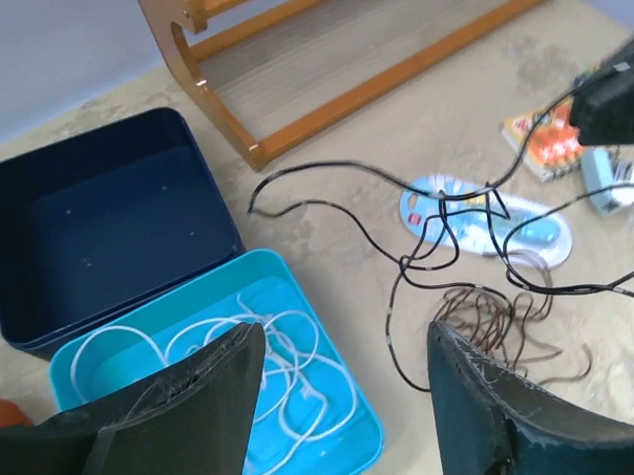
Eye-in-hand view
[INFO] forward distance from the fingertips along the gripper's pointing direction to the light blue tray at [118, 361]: 4.1 in
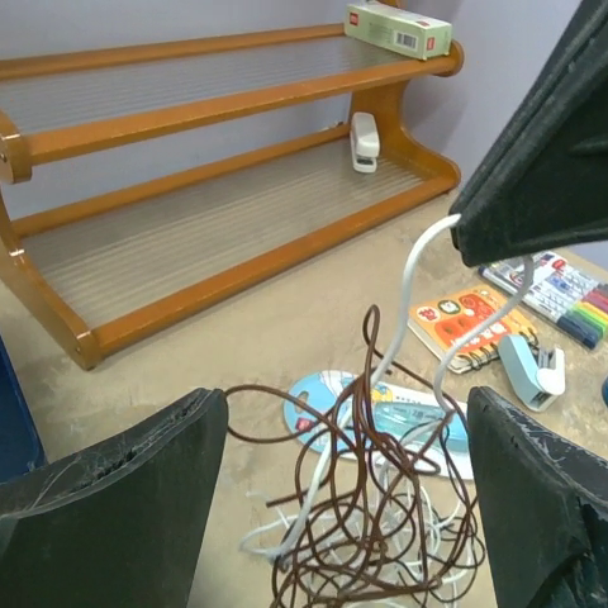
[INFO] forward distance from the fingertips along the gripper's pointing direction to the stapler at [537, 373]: 7.1 in
